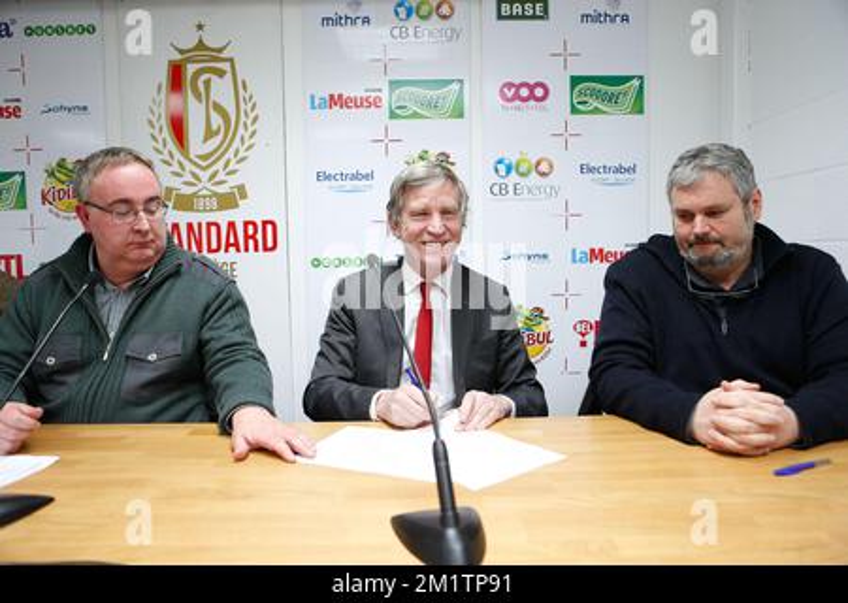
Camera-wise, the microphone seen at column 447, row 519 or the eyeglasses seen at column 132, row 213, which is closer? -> microphone
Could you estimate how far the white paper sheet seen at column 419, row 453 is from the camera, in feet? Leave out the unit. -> 3
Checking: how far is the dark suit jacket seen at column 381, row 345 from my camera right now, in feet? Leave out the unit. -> 5
